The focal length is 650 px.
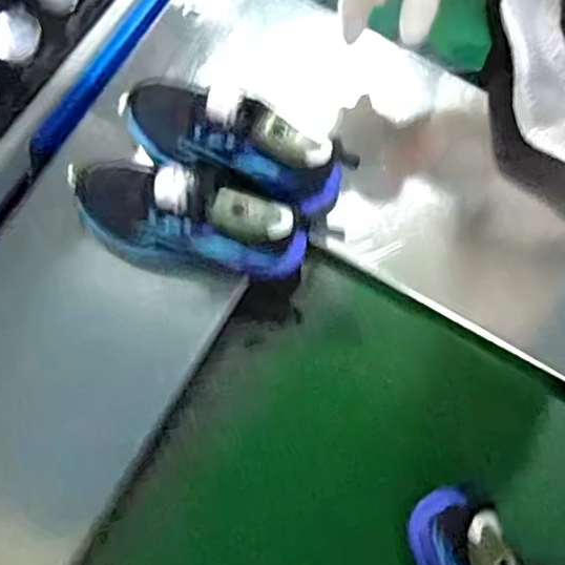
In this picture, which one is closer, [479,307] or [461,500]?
[461,500]

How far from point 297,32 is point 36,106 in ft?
1.064

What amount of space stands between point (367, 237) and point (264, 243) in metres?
0.127

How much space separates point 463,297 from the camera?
0.876m

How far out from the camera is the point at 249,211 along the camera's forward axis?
21.84 inches

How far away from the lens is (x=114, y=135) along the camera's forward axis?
67.7 centimetres

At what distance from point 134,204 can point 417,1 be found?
0.308 meters

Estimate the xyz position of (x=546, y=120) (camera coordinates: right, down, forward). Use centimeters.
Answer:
(24.5, -15.1, 59.4)

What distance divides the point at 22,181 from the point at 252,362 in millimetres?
397

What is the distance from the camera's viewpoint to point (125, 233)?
24.11 inches

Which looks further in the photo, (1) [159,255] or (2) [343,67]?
(2) [343,67]

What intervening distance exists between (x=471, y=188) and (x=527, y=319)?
0.619ft

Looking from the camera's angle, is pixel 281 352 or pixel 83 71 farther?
pixel 83 71

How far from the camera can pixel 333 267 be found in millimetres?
666

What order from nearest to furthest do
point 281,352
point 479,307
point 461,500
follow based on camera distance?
1. point 461,500
2. point 281,352
3. point 479,307

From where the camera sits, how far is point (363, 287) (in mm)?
670

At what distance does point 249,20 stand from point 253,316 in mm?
347

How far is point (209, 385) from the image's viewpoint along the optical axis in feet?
2.144

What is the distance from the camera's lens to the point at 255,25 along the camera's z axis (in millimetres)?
748

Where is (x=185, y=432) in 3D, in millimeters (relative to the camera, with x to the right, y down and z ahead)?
(-95, 147, 644)

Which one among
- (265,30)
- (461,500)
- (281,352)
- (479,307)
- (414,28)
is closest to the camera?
(414,28)

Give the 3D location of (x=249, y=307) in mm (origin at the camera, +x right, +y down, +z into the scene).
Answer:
(-33, 25, 655)

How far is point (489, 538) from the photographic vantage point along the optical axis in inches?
20.12
